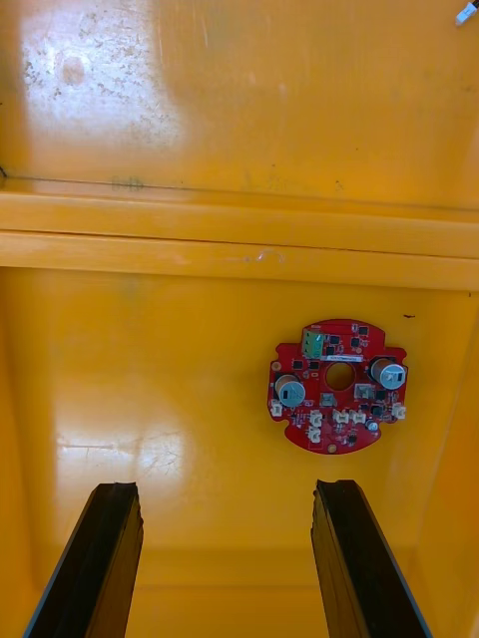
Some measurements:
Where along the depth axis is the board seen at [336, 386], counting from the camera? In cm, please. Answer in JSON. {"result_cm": 25.8}
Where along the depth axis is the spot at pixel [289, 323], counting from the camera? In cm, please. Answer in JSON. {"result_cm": 24.8}
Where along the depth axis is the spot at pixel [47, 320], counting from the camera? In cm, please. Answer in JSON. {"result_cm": 23.9}
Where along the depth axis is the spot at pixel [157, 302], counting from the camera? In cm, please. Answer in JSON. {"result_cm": 23.9}
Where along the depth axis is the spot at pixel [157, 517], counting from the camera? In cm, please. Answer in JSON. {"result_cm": 29.0}
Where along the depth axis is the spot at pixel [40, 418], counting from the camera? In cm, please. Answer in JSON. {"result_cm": 25.9}
